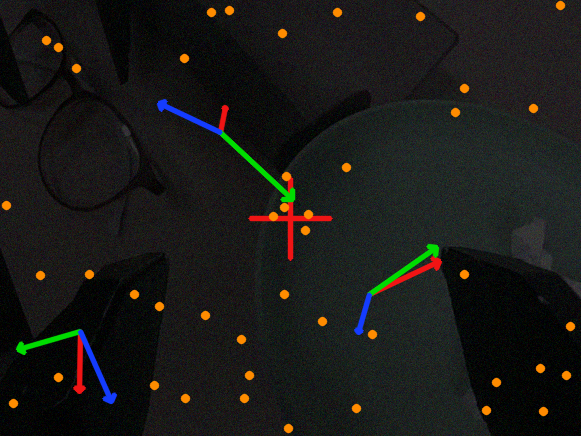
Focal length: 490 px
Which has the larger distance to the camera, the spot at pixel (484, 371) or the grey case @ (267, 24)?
the grey case @ (267, 24)
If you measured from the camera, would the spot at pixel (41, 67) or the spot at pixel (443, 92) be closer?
the spot at pixel (41, 67)
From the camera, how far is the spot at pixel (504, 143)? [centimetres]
approximately 24.7 cm
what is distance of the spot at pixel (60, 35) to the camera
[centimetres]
approximately 24.0 cm
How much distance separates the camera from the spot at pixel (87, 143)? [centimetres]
approximately 23.4 cm
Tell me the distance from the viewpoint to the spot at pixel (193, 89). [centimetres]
approximately 25.8 cm
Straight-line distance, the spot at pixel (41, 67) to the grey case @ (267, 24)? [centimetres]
approximately 13.4 cm
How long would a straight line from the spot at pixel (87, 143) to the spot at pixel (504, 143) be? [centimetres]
approximately 20.3 cm
